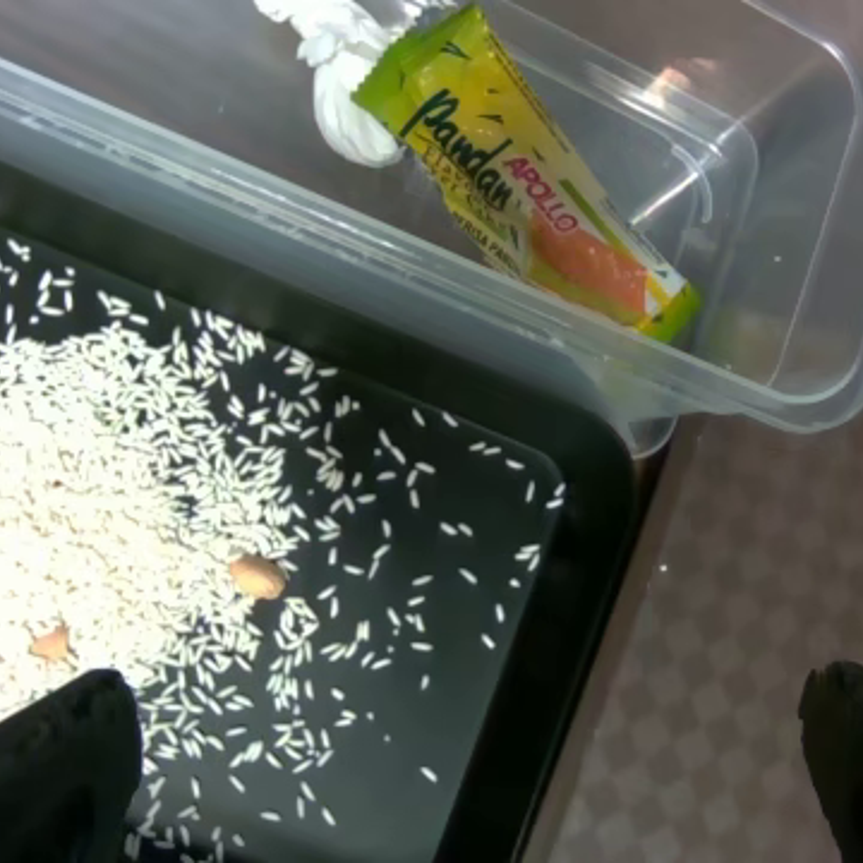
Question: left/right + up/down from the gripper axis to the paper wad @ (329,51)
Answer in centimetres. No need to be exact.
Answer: Left by 4 cm and up by 7 cm.

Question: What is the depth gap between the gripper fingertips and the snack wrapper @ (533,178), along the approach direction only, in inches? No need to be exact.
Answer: 8 in.

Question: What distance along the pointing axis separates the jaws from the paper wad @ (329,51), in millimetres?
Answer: 210 mm.

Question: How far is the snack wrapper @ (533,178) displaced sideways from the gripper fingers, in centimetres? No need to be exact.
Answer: Right by 2 cm.

